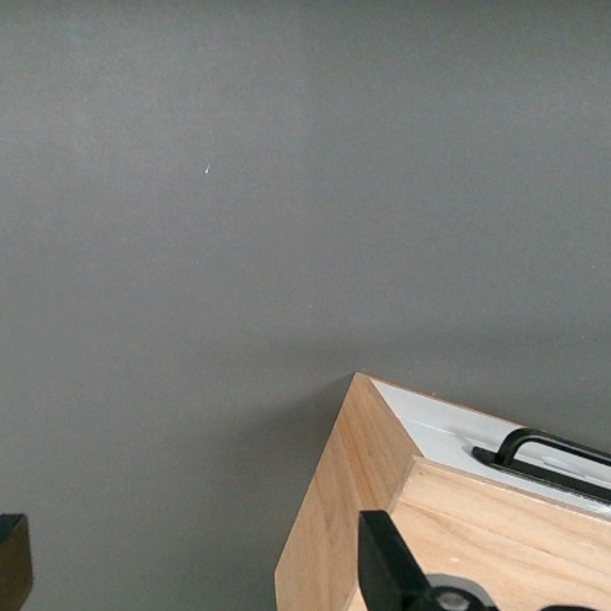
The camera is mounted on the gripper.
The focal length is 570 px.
Compute the distance along the gripper's forward axis from the finger tips to the black handle. (in mm) Answer: about 264 mm
What's the left-right separation from the fingertips to the black handle? (in mm) Answer: right by 220 mm
